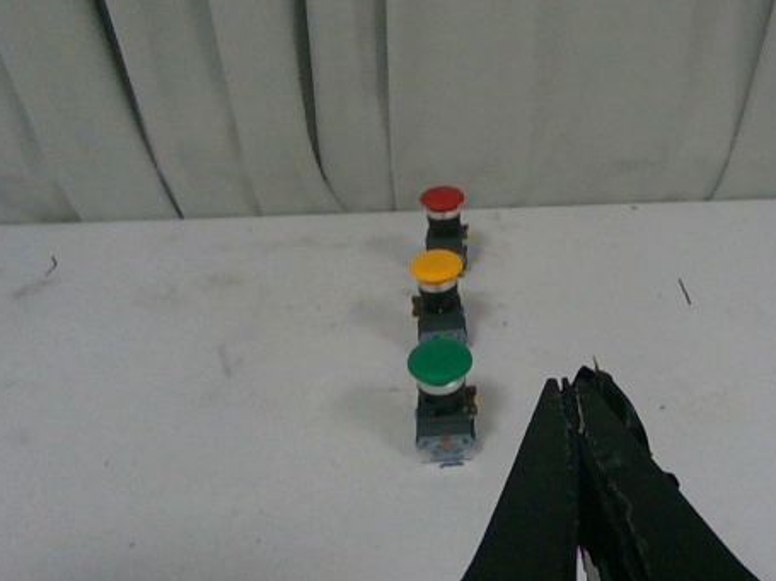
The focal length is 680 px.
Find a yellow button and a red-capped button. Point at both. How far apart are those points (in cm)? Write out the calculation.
Yellow button: at (437, 266), depth ≈ 48.5 cm
Red-capped button: at (440, 198), depth ≈ 58.2 cm
Gap across the image ≈ 5.5 cm
Depth gap = 58.2 - 48.5 = 9.7 cm
Straight-line distance = √(gap across the image² + depth gap²) = √(5.5² + 9.7²) = 11.2 cm
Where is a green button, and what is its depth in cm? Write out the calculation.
Position in the image: (437, 360)
Opposite edges: (408, 362), (471, 362)
Size in pixels = 471 - 408 = 63 px
Actual size ≈ 3.7 cm
Depth = focal length × actual size / size in pixels = 680 × 3.7 / 63 = 39.9 cm
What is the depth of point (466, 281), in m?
0.600
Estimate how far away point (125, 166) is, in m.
0.675
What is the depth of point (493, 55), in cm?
60.6
